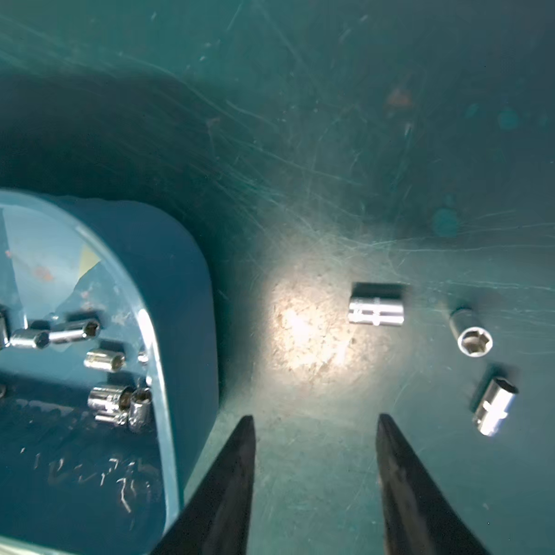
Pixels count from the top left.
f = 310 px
- Should the hand be moved left or right to match up with the translucent blue-grey storage box seen at (17,469)?
- Left
- How far is the translucent blue-grey storage box seen at (17,469) from the tool's pointing line, up or down, in the wrist camera image? A rough figure will do.
- 9cm down
